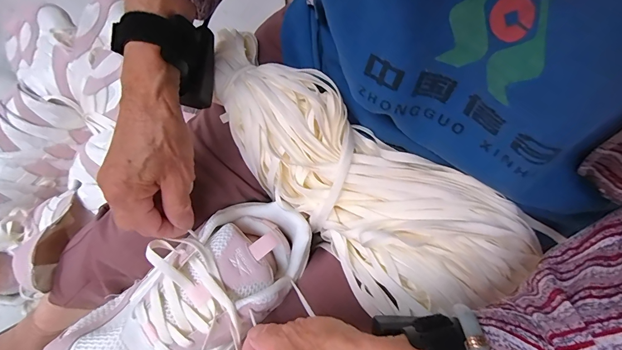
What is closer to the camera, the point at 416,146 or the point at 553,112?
the point at 553,112

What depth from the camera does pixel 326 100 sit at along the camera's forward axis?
1.027ft

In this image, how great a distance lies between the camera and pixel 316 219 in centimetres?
32.8

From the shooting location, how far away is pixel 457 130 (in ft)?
0.84

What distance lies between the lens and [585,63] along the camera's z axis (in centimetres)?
16.6

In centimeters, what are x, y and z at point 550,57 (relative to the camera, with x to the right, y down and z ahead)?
(12.7, -6.2, 17.9)

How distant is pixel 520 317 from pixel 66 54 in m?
0.70

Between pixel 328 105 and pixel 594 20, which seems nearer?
pixel 594 20

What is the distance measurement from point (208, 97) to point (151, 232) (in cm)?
13.0

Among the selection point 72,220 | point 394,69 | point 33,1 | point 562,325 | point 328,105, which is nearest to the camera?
point 562,325

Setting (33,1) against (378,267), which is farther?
(33,1)

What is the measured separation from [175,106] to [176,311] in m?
0.17

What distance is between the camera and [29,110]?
564 millimetres

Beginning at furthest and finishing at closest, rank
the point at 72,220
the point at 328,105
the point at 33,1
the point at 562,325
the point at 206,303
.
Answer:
the point at 33,1
the point at 72,220
the point at 328,105
the point at 206,303
the point at 562,325

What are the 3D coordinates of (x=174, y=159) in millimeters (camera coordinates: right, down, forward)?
(-103, -12, 254)

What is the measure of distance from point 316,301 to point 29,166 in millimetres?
564

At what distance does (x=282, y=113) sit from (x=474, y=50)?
162 millimetres

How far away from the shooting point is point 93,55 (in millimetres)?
538

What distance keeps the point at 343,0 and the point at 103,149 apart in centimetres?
46.4

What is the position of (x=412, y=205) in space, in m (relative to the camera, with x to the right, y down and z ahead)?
(0.086, 0.026, 0.287)

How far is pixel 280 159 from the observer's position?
31.8 centimetres

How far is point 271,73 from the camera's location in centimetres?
31.9

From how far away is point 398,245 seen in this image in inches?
11.22
